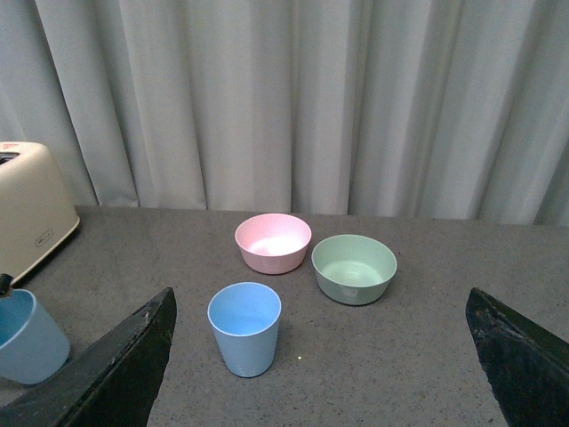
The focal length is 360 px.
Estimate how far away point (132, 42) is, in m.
0.535
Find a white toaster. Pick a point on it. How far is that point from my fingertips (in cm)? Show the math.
Where the fingertips would meet: at (312, 297), depth ≈ 10.0 cm
White toaster: at (38, 215), depth ≈ 54.5 cm
Forward = object depth - fingertip depth = 54.5 - 10.0 = 44.5 cm
Right of the fingertips ≈ -39.1 cm
Down from the fingertips ≈ -2.6 cm
Total distance = √(forward² + right² + down²) = √(44.5² + (-39.1)² + (-2.6)²) = 59.3 cm
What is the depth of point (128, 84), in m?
0.595
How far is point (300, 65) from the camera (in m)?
0.570
